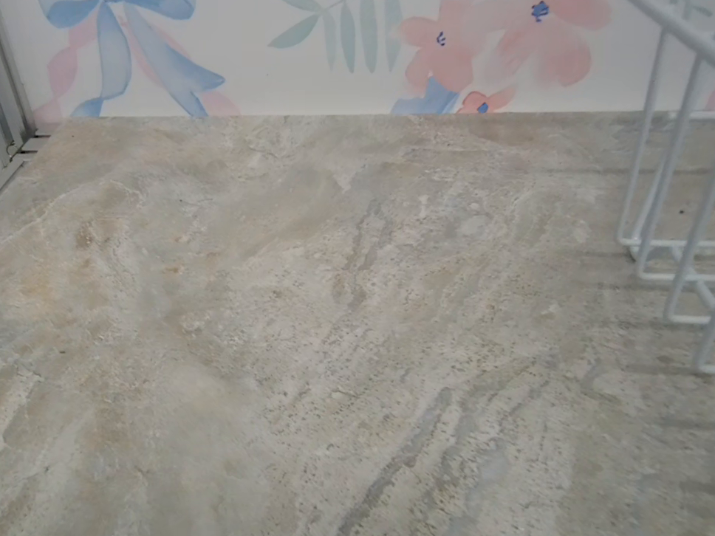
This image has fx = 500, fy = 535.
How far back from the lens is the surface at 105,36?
40.8 centimetres.
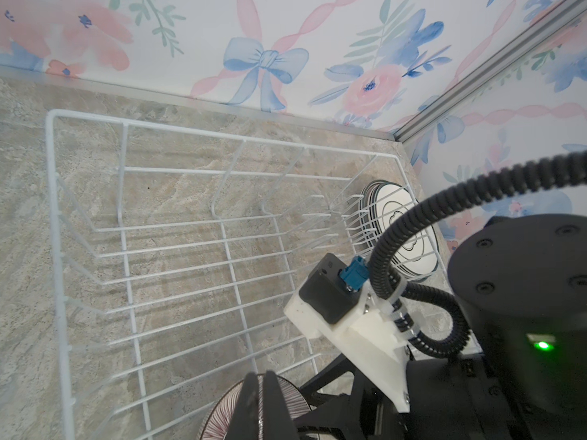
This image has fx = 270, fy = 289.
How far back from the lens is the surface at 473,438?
14.9 centimetres.
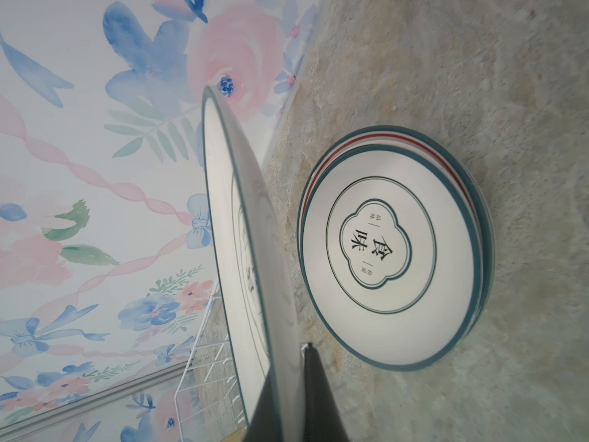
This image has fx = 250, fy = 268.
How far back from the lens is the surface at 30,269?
40.4 centimetres.
